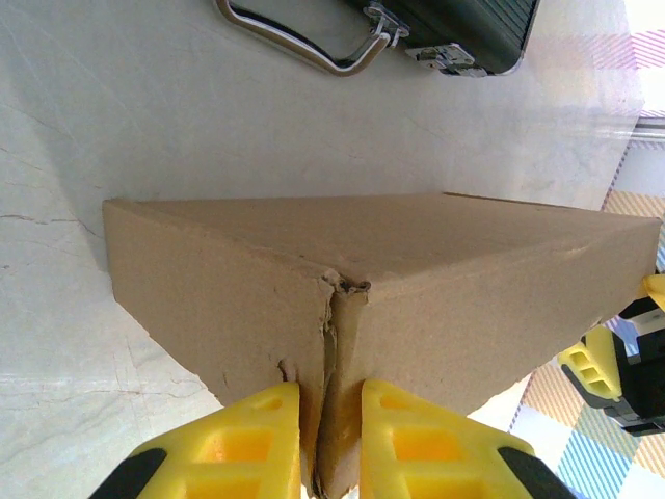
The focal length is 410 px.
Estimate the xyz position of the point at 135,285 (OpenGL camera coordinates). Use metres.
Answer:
(-0.082, -0.015, -0.173)

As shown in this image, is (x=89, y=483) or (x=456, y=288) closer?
(x=456, y=288)

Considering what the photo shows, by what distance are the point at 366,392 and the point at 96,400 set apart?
191mm

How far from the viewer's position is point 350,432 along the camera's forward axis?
9.0 cm

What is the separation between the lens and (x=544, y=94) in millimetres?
448

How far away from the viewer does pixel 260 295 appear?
0.098m

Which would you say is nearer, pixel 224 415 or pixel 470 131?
pixel 224 415

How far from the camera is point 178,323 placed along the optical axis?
143mm

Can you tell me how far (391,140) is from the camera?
30.5 centimetres

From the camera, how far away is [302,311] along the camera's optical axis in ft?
0.280

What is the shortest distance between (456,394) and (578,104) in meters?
0.536

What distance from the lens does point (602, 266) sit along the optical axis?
18.8cm

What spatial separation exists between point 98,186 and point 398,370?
6.39 inches

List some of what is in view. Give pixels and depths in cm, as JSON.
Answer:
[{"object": "pale table", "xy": [124, 114], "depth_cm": 18.5}, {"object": "black case", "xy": [467, 22], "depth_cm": 22.9}, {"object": "metal handle", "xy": [307, 41], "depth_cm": 22.3}, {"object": "box", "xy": [467, 280], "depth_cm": 10.4}]

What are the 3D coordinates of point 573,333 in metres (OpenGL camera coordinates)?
(0.115, -0.038, -0.188)

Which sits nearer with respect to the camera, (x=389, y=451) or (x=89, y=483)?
(x=389, y=451)

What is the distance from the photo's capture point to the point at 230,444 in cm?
7.1

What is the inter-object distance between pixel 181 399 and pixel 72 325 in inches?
3.28
